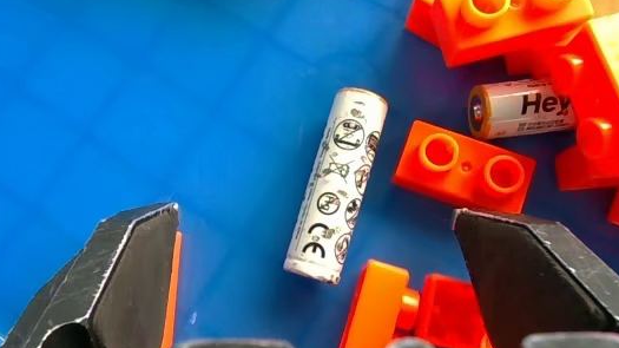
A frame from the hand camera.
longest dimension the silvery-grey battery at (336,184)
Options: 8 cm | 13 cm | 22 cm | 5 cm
5 cm

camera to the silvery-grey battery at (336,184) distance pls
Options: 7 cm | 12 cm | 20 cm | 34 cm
12 cm

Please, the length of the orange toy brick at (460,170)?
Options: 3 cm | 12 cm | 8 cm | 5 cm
3 cm

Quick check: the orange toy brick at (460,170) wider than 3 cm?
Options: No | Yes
No

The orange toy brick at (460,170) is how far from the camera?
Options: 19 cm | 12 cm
12 cm

